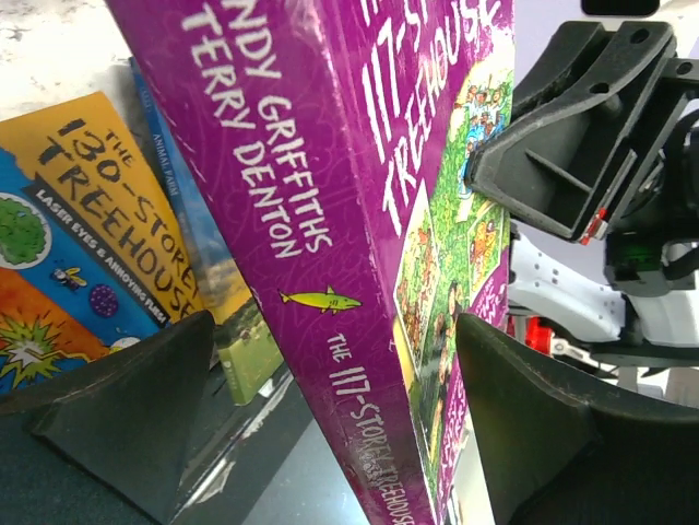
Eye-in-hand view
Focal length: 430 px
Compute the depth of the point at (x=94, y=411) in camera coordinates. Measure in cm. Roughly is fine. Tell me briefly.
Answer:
The point at (x=94, y=411) sits 8 centimeters from the camera.
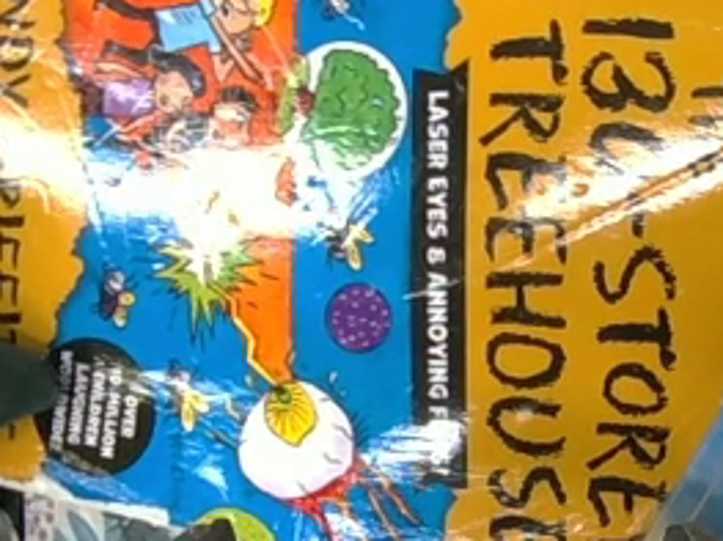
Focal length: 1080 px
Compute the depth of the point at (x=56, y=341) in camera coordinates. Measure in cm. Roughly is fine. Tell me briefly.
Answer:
The point at (x=56, y=341) sits 25 centimeters from the camera.
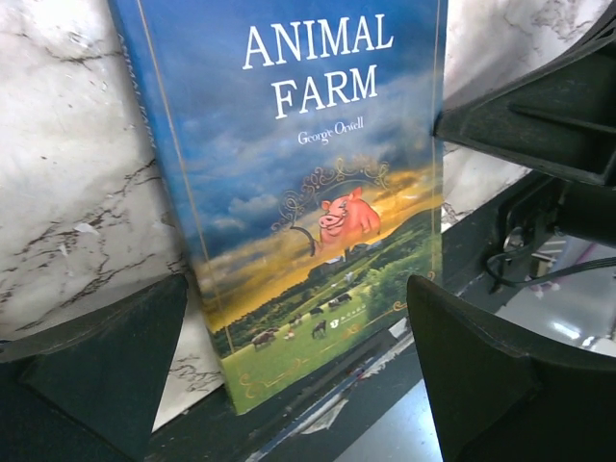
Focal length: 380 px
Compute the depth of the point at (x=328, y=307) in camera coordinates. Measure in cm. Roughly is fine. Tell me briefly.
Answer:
The point at (x=328, y=307) sits 19 centimeters from the camera.
